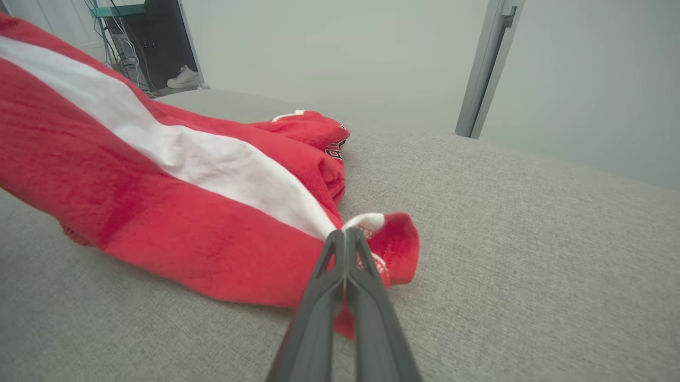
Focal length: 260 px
Input: distance camera the cloth at pixel (202, 158)
[A] 0.089 meters
[B] 0.157 meters
Output: [B]
Input: Camera-to-spot at (64, 28) range?
[A] 1.928 meters
[B] 0.451 meters
[C] 0.218 meters
[D] 0.933 meters
Output: [A]
Input: Looking at this photo, what's the depth of the spot at (474, 199)?
[A] 0.109 meters
[B] 0.218 meters
[C] 0.154 meters
Output: [B]
Input: how far is it the cloth at pixel (202, 158) to the spot at (534, 22)
[A] 0.617 meters
[B] 1.470 meters
[C] 0.399 meters
[D] 0.952 meters
Output: [A]
Input: What's the range from the camera to the spot at (252, 118)?
[A] 0.212 meters
[B] 0.372 meters
Output: [B]
Input: What is the true 3D distance from the spot at (252, 118) to the spot at (503, 186)?
[A] 0.153 meters
[B] 0.325 meters
Output: [B]
Input: In this picture, how far from the camera is the spot at (534, 22)?
[A] 0.846 meters
[B] 0.246 meters
[C] 0.456 meters
Output: [C]
Input: Where along the depth axis is the spot at (503, 186), counting from the camera?
[A] 0.164 meters
[B] 0.236 meters
[C] 0.114 meters
Output: [B]
